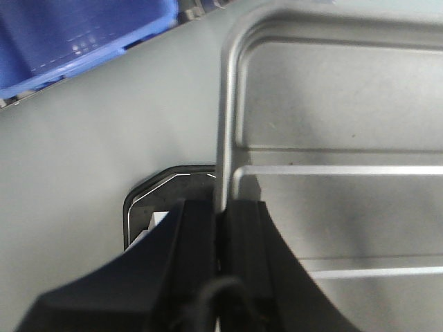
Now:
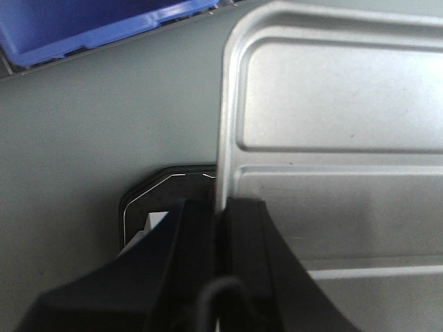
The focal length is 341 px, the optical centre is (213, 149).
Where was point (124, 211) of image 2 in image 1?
[129, 210]
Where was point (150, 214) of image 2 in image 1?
[154, 214]
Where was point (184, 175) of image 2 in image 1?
[189, 175]
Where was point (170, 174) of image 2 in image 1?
[175, 174]
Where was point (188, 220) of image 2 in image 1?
on the gripper
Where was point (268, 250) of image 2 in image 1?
on the gripper
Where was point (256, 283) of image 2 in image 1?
on the gripper
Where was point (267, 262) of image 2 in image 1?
on the gripper
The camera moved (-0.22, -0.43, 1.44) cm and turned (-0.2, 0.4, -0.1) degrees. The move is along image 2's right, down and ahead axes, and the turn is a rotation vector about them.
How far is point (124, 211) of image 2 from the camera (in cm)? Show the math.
Match in image 1: (129, 210)
Lens distortion: small
Corrected for the turn = (129, 210) rotated by (0.2, -0.4, 0.1) degrees = (126, 209)
Parallax in x = 126 - 124 = 2 px, too small to triangulate
Depth ≈ 92.6 cm
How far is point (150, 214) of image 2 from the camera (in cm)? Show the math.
Match in image 1: (154, 214)
Lens distortion: small
Corrected for the turn = (154, 214) rotated by (0.2, -0.4, 0.1) degrees = (151, 213)
Parallax in x = 151 - 150 = 1 px, too small to triangulate
Depth ≈ 92.9 cm
